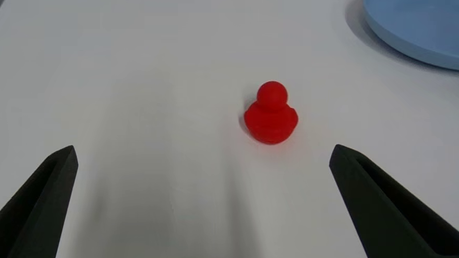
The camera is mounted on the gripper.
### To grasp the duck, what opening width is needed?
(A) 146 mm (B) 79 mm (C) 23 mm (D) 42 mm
D

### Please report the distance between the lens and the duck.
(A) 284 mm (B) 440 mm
A

